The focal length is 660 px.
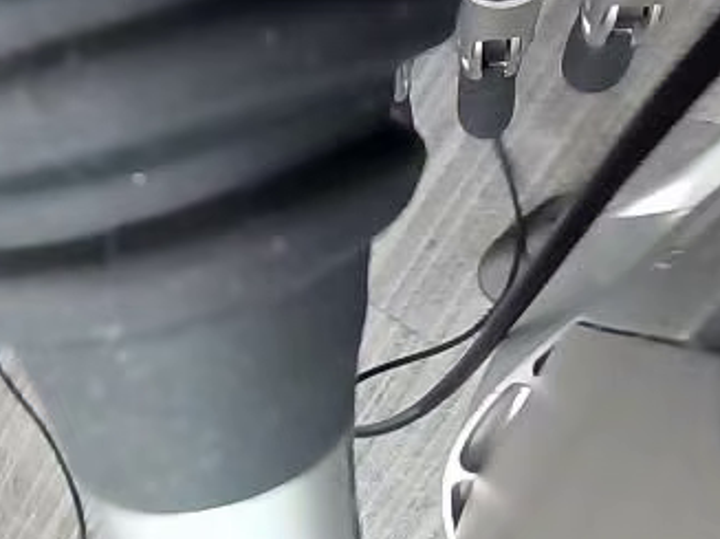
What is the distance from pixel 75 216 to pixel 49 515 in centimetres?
86.2

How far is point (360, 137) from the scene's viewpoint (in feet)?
0.210

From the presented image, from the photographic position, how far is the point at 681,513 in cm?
12.2

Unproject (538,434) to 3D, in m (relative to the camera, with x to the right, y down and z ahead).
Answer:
(0.042, 0.039, 0.172)

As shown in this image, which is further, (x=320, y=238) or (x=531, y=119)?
(x=531, y=119)

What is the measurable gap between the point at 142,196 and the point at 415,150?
0.097ft

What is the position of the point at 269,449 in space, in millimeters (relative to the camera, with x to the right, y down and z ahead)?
(-9, 18, 66)

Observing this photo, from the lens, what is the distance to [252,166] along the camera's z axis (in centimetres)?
5.6

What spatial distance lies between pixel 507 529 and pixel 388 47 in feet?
0.384

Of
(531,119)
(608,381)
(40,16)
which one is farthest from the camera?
(531,119)

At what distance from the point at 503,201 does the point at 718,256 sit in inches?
15.97

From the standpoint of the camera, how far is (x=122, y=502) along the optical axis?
64 mm

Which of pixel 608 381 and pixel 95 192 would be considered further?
pixel 608 381

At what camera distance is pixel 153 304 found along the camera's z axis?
52mm

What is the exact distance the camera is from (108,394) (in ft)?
0.192

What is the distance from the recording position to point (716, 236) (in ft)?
0.829

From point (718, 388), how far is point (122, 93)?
0.391 feet

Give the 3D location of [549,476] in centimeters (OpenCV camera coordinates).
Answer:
(3.9, 4.4, 15.4)

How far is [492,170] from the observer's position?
2.097 feet

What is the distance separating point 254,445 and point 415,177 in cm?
3.1

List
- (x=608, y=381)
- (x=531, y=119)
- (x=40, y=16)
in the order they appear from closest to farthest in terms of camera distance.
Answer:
1. (x=40, y=16)
2. (x=608, y=381)
3. (x=531, y=119)

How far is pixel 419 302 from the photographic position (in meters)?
0.668
